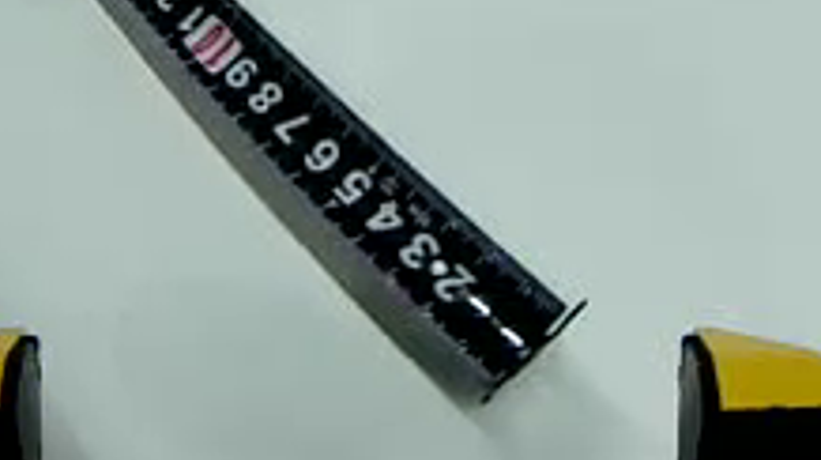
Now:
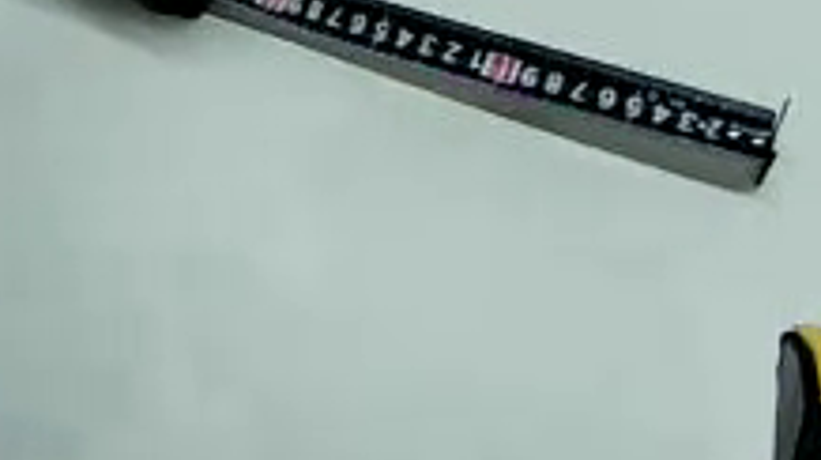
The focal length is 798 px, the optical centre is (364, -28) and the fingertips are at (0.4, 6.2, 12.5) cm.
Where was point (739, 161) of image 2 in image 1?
[463, 352]
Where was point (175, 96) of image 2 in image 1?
out of view
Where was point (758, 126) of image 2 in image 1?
[526, 313]
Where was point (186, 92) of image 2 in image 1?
out of view
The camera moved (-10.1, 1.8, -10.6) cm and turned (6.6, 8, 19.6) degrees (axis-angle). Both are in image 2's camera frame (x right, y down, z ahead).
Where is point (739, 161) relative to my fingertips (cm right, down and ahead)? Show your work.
In image 1: (463, 352)
Lens distortion: large, but it has little effect on this depth
Corrected for the turn = (463, 352) rotated by (-6.6, -8, -19.6) degrees = (498, 421)
Parallax in y = 421 - 161 = 260 px
Pixels from centre = 421 - (-28) = 449 px
Depth = (focal length * move down - pixels from centre * move ahead) / parallax = (798 * 1.8 - 449 * (-10.6)) / 260 = (1436.4 - (-4759.4)) / 260 = 6195.8 / 260 = 23.8 cm
Right of the camera ~ 12.4 cm
Down from the camera ~ 6.2 cm
From the fingertips = (right, down, depth) - fingertips = (12.4, 6.2, 23.8) - (0.4, 6.2, 12.5) = (12.0, 0.0, 11.3) cm
Between the fingers? no
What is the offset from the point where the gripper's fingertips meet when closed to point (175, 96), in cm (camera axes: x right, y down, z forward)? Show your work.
In image 1: out of view, so can't triangulate
Depth ~ 31.3 cm
Right of the camera ~ -7.6 cm
Down from the camera ~ 5.0 cm
From the fingertips = (right, down, depth) - fingertips = (-7.6, 5.0, 31.3) - (0.4, 6.2, 12.5) = (-8.0, -1.2, 18.8) cm
Between the fingers? no
